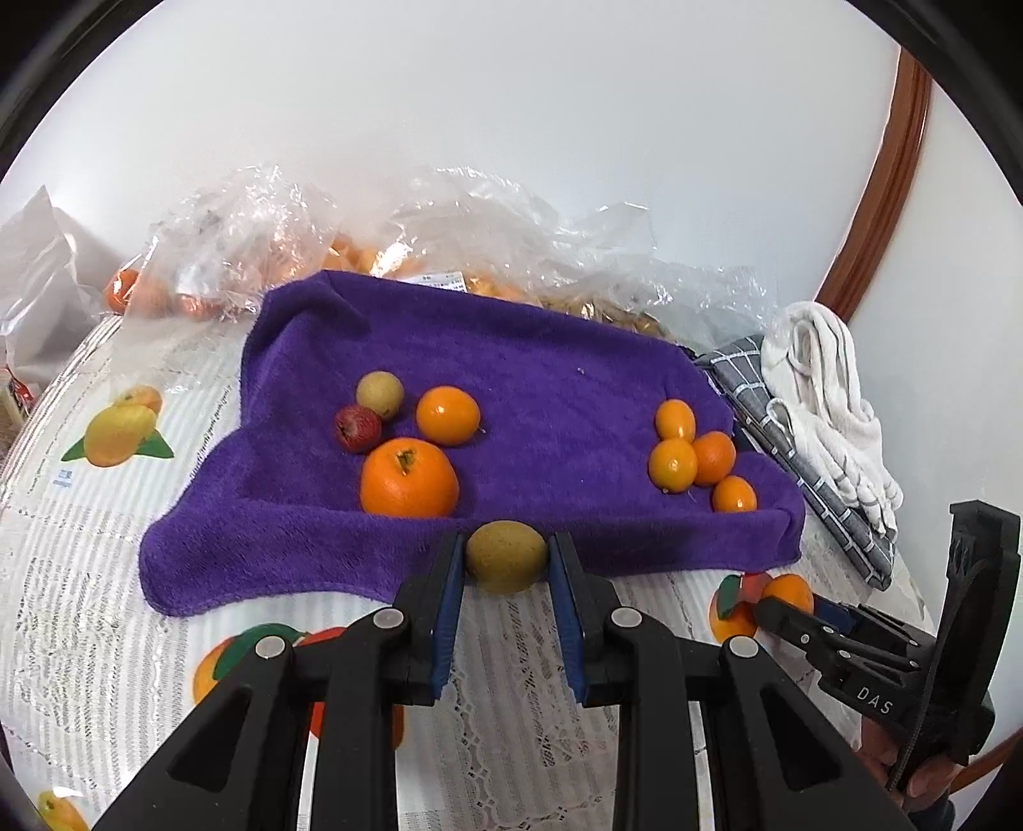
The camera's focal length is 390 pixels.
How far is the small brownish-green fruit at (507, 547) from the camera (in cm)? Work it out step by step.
Real size ≈ 2.3 cm
Endpoints: (507, 520), (507, 595)
Size in pixels = 595 - 520 = 75 px
Depth = focal length * real size / size in pixels = 390 * 2.3 / 75 = 12.0 cm
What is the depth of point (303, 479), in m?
0.15
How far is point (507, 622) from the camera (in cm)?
15.4
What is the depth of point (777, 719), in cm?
4.5
